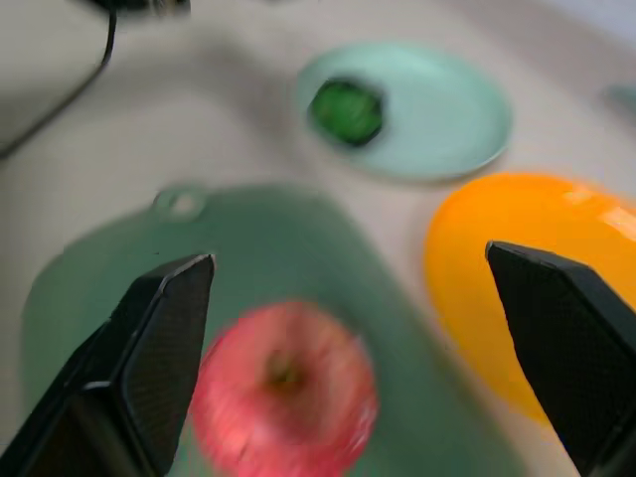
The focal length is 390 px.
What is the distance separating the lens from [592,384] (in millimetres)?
65

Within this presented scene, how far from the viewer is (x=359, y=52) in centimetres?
40.4

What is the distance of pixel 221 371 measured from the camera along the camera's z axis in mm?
162

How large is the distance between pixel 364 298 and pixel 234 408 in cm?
10.8

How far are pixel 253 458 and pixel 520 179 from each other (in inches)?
10.82

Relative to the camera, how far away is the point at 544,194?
0.299 m

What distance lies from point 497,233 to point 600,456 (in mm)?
236

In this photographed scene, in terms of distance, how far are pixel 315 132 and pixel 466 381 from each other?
218 millimetres

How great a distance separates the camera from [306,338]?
174mm

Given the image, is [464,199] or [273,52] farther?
[273,52]

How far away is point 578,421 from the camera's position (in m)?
0.068

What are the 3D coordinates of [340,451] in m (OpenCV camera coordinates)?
(0.011, 0.084, 0.153)

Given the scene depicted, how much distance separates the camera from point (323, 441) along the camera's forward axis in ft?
0.502

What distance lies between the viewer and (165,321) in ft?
0.233

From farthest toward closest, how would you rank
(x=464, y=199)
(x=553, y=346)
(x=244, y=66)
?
(x=244, y=66) > (x=464, y=199) > (x=553, y=346)

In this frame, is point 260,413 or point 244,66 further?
point 244,66

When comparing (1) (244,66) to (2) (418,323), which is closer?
(2) (418,323)

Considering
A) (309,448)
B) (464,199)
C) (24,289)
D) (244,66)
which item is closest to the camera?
(309,448)

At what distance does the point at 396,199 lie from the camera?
11.48 inches

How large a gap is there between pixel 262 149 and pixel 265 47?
156mm

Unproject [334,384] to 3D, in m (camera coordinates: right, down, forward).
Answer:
(0.009, 0.061, 0.164)

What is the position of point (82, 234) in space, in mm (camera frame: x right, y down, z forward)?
(-145, -3, 245)
